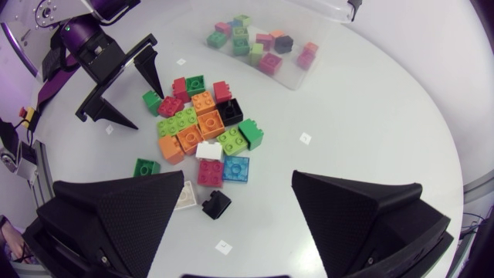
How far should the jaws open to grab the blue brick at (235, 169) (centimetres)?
3.2 centimetres
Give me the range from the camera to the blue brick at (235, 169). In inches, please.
8.6 inches
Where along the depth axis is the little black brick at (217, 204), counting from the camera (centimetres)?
18.8 centimetres
